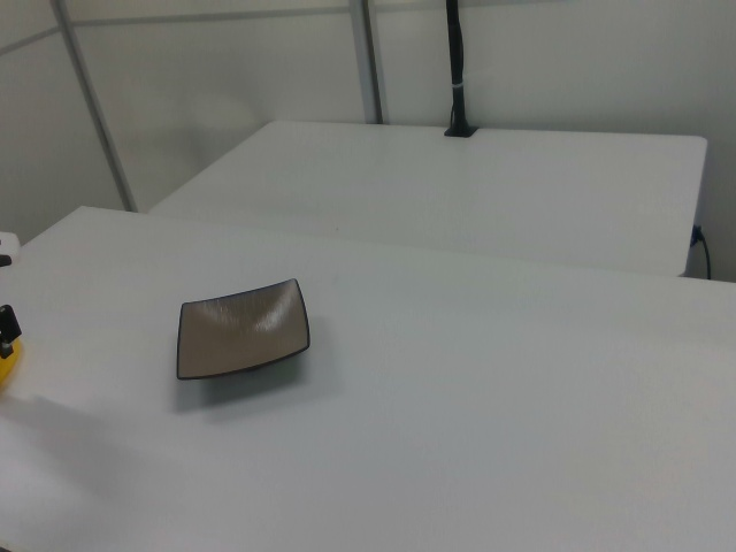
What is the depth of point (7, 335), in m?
1.109
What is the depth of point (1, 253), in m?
1.057
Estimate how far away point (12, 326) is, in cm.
111.4
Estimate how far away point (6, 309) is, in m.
1.100
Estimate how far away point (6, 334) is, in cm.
110.8
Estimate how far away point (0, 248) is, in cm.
106.1
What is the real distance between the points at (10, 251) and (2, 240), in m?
0.028
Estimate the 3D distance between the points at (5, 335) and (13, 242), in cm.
15.1
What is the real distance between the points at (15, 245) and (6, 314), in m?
0.112
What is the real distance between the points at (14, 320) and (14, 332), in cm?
2.3
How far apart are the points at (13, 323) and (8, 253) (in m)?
0.124
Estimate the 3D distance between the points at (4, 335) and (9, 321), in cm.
2.5
